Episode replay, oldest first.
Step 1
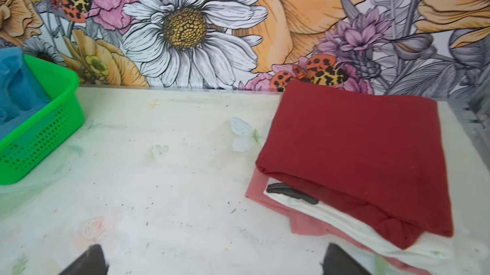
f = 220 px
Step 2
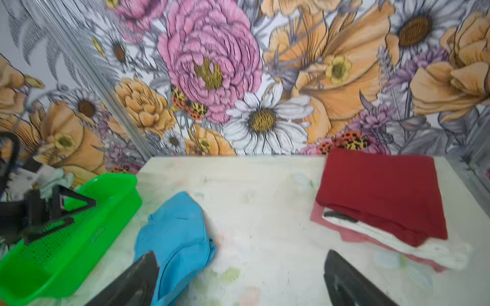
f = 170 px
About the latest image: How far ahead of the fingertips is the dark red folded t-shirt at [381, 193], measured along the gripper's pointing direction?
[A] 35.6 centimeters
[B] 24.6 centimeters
[B] 24.6 centimeters
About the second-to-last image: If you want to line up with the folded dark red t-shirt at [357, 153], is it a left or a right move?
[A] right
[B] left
[A] right
